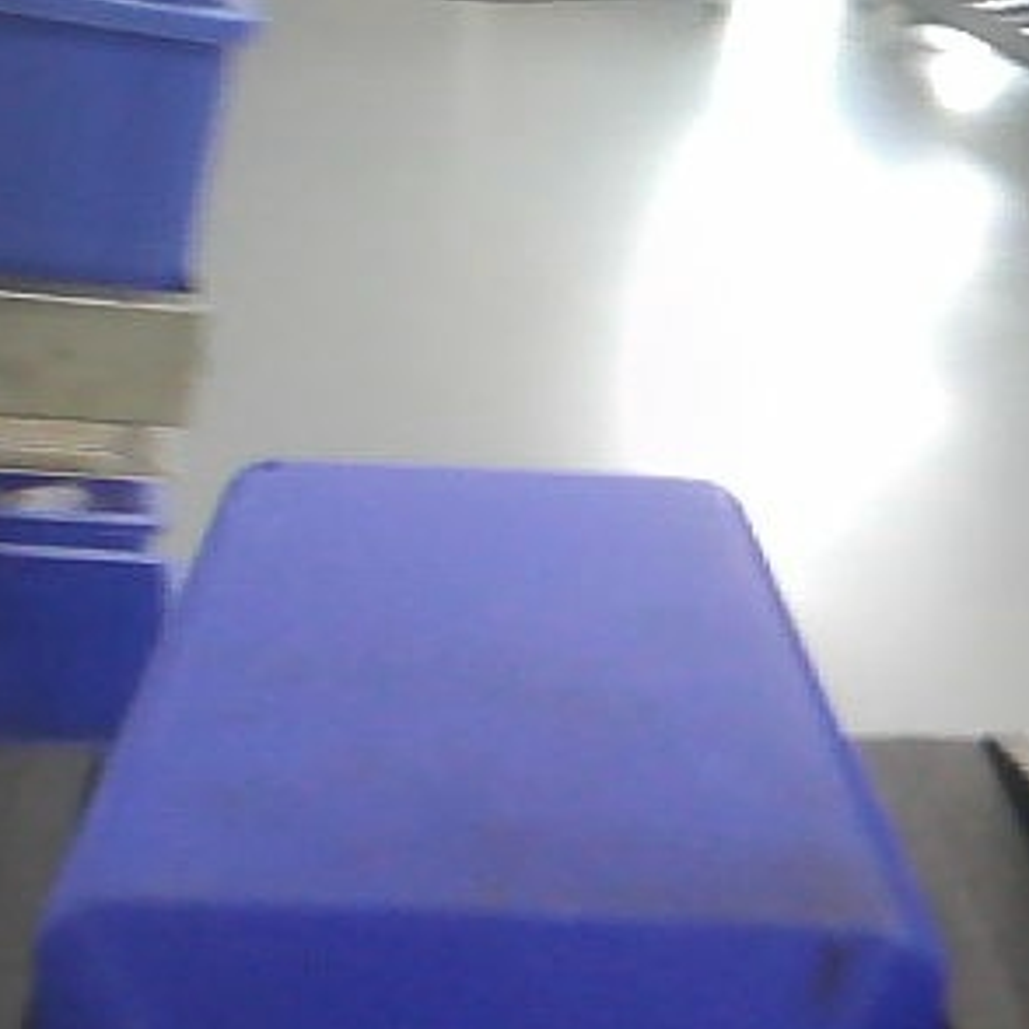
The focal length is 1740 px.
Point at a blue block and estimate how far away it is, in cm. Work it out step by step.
Position in the image: (488, 827)
Opposite edges: (64, 873), (908, 873)
Size in the image = 908 - 64 = 844 px
Actual size ~ 3.8 cm
Depth = focal length * actual size / size in the image = 1740 * 3.8 / 844 = 7.8 cm
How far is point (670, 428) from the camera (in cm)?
249.6
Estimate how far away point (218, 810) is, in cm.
8.2
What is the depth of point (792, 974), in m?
0.073
